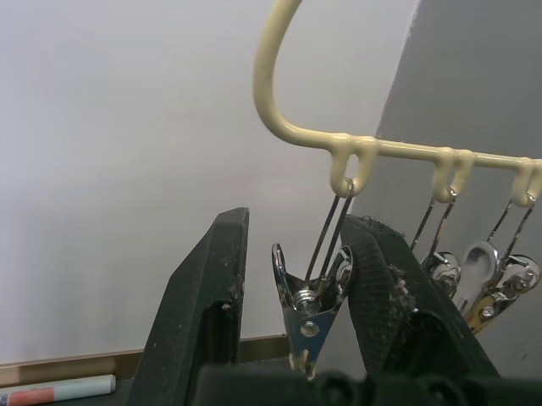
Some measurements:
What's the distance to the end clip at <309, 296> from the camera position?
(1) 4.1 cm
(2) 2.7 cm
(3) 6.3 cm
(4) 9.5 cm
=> (4) 9.5 cm
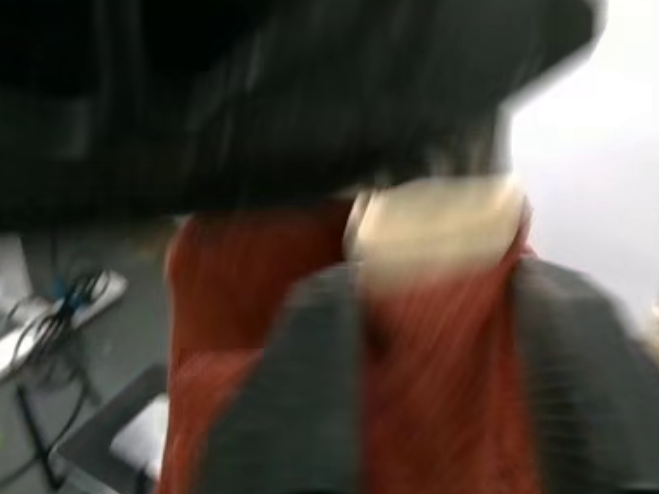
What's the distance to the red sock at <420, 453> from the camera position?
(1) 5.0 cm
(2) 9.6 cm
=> (2) 9.6 cm
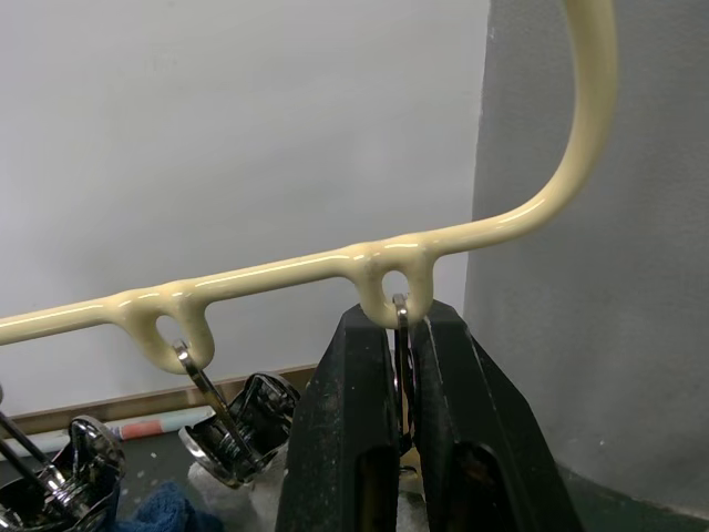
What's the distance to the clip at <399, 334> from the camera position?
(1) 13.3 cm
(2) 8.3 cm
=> (2) 8.3 cm
